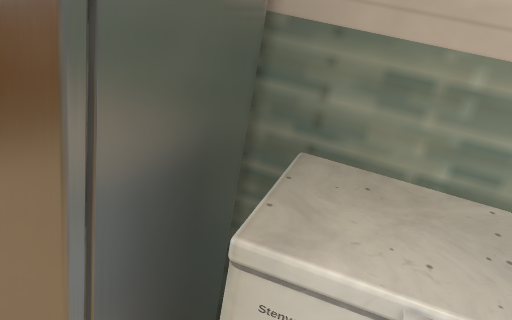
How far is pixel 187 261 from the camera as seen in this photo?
1.23 meters

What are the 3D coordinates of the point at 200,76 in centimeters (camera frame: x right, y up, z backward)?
(-12.0, 18.1, -97.3)

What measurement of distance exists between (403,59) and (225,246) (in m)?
0.84

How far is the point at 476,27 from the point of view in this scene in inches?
43.57

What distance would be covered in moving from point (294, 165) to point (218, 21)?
422 millimetres

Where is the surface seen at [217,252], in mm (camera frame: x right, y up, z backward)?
(-128, -307, -1486)

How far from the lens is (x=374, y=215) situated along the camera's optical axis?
1.01m

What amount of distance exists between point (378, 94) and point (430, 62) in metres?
0.15

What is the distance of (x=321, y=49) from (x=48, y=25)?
83.1cm

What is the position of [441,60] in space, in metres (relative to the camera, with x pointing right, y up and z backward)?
(0.479, 0.257, -1.157)

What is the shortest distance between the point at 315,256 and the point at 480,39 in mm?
714

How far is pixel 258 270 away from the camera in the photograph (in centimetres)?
84.2

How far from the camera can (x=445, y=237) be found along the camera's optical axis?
97.0 centimetres

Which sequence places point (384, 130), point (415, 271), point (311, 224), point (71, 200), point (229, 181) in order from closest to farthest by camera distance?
point (71, 200) → point (415, 271) → point (311, 224) → point (384, 130) → point (229, 181)

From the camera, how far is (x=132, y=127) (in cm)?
77.3

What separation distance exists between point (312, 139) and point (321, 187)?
0.29m

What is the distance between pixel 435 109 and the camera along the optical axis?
1202mm

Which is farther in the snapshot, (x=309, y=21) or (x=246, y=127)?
(x=246, y=127)

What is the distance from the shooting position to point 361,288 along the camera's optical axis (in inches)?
30.64

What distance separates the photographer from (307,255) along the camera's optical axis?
825 mm

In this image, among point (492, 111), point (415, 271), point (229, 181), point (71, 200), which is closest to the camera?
point (71, 200)

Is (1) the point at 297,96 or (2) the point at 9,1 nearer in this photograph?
(2) the point at 9,1
